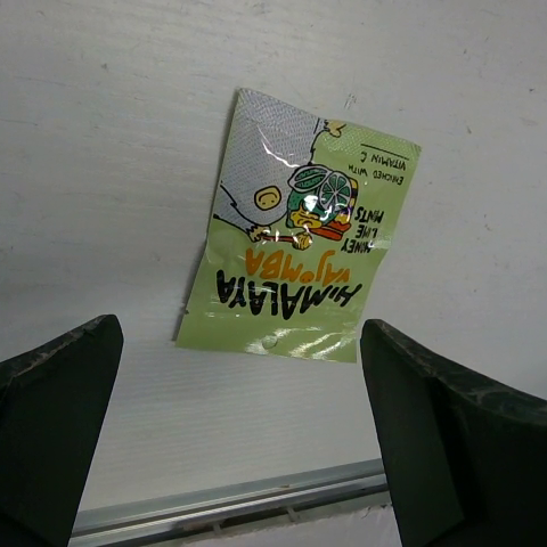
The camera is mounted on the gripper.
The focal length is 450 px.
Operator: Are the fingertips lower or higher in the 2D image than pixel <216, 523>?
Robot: higher
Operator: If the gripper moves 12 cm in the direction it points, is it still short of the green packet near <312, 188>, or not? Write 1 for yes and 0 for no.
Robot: 0
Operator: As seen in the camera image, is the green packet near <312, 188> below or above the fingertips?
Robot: above
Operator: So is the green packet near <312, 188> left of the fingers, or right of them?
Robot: right
